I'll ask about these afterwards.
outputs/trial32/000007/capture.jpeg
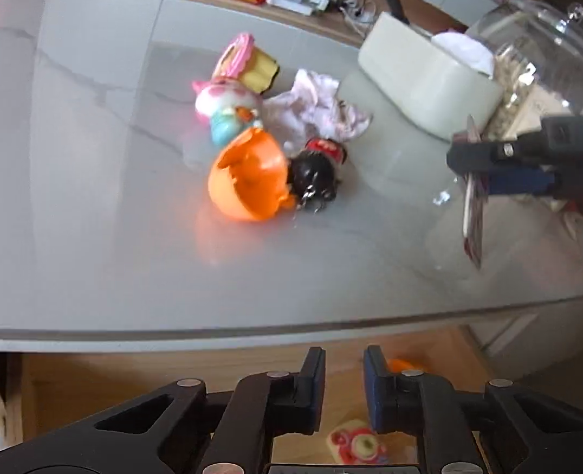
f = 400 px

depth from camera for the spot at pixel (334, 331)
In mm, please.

181 millimeters.

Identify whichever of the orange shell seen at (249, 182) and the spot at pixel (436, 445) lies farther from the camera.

The orange shell seen at (249, 182) is the farther one.

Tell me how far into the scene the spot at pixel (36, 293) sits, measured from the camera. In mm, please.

About 135 millimeters.

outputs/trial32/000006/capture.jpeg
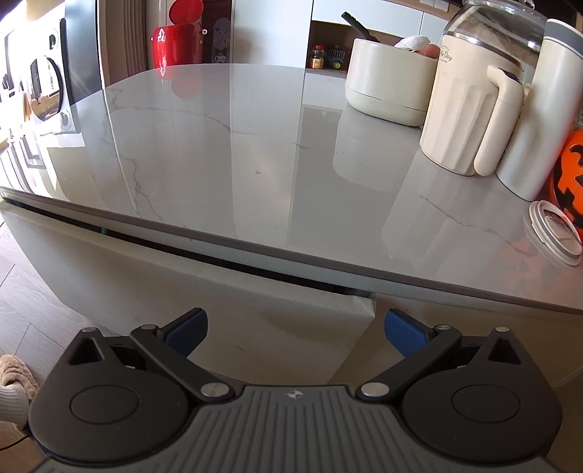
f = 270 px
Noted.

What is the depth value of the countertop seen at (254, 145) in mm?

Depth: 234 millimeters.

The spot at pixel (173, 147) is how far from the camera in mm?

It's 223 millimeters away.

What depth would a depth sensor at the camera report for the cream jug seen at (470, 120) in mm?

That's 203 millimeters.

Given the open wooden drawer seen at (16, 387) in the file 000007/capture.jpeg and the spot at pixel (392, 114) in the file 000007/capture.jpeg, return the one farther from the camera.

Looks like the spot at pixel (392, 114) in the file 000007/capture.jpeg.

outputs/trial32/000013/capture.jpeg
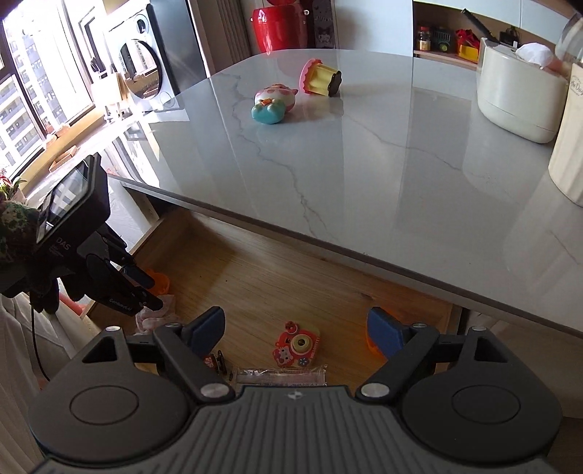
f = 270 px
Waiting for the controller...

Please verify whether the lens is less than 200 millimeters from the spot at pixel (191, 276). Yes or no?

no

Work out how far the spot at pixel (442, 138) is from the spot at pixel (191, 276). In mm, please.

I'd say 368 millimeters.

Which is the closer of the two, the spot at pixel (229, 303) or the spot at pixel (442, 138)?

That's the spot at pixel (442, 138).

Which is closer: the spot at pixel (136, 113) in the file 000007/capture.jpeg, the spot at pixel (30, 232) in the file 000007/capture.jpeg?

The spot at pixel (30, 232) in the file 000007/capture.jpeg sits closer.

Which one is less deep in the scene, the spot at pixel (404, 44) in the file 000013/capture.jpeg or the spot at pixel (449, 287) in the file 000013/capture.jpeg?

It's the spot at pixel (449, 287) in the file 000013/capture.jpeg.

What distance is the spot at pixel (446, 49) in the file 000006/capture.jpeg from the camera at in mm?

Around 191 millimeters.

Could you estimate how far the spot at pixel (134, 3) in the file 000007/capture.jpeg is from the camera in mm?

Somewhere near 454 millimeters.

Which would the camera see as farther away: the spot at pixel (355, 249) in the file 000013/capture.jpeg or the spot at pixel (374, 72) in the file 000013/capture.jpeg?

The more distant is the spot at pixel (374, 72) in the file 000013/capture.jpeg.

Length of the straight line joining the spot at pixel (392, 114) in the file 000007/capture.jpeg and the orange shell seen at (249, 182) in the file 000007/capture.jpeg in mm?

Estimated: 309 millimeters.

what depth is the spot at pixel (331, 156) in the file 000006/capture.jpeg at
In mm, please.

Somewhere near 230 millimeters.

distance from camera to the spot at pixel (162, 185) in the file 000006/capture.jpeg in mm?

About 182 millimeters.

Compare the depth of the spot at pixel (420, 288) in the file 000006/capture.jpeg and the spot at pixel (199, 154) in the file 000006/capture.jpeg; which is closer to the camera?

Pretty sure it's the spot at pixel (420, 288) in the file 000006/capture.jpeg.

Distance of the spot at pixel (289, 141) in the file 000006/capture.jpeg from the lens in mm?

Roughly 244 millimeters from the viewpoint.

